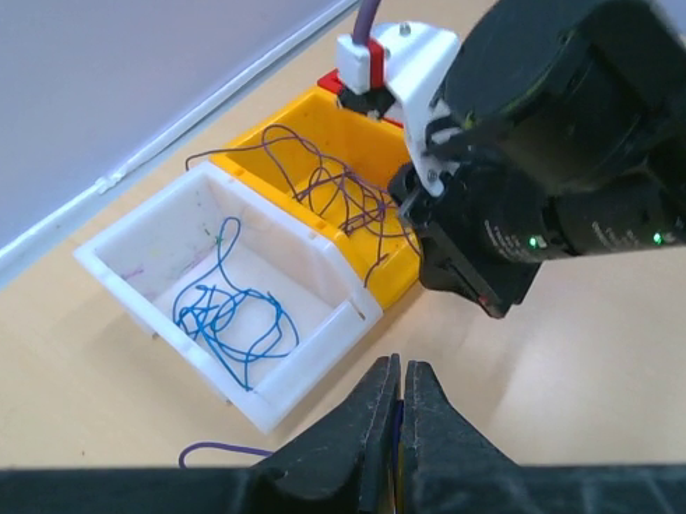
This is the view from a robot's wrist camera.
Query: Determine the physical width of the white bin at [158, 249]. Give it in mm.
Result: Roughly 119 mm
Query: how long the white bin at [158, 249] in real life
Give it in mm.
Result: Roughly 182 mm
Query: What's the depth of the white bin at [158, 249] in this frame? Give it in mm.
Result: Roughly 419 mm
